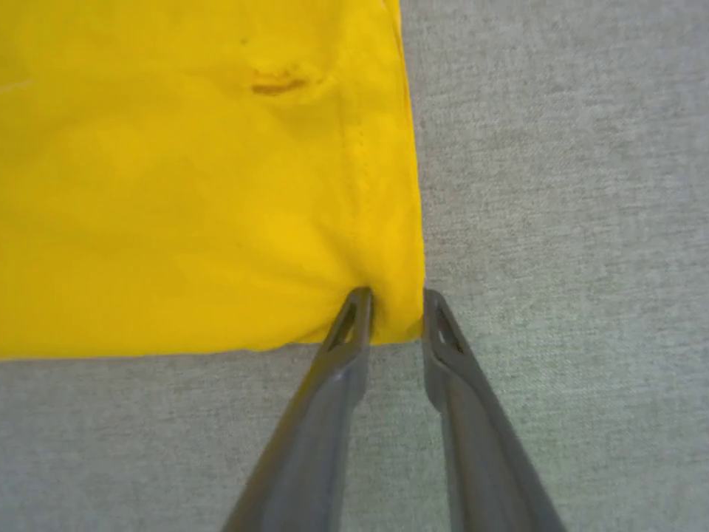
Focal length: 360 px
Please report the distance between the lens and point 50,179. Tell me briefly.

It's about 108 mm away.

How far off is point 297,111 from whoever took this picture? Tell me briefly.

Depth: 96 mm.

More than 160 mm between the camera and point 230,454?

No

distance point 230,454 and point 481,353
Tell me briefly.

Around 80 mm, point to point.

